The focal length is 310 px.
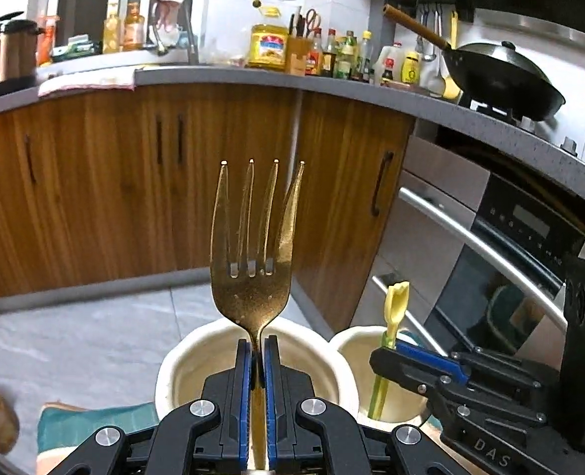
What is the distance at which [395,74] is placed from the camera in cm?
107.7

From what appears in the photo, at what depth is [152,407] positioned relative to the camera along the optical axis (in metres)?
0.22

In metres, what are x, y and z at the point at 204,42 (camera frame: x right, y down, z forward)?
(-0.353, -0.871, 1.107)

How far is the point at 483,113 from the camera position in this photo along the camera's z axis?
63.7 cm

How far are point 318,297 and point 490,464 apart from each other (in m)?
0.90

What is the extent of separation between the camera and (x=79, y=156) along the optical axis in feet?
2.28

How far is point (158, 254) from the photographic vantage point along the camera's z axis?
38.52 inches

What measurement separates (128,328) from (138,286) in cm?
17.6

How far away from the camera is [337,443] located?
0.197 feet

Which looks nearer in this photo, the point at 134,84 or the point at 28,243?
the point at 134,84

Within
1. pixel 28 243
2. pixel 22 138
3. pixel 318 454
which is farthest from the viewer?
pixel 28 243

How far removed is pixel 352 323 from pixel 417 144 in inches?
19.62

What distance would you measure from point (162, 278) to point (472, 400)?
1087 millimetres

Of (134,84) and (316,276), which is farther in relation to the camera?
(316,276)

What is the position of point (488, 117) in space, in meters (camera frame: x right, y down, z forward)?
(0.302, -0.190, 0.371)

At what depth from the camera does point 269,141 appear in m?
0.96

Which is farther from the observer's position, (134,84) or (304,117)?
(304,117)

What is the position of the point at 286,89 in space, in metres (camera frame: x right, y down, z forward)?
(-0.008, -0.469, 0.889)

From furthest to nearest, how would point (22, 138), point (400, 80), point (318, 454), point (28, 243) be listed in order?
1. point (400, 80)
2. point (28, 243)
3. point (22, 138)
4. point (318, 454)

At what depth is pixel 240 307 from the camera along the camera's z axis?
0.398ft

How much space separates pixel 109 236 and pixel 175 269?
10.80 inches

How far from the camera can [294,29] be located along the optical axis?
1.13 m

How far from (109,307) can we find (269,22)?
134.7cm
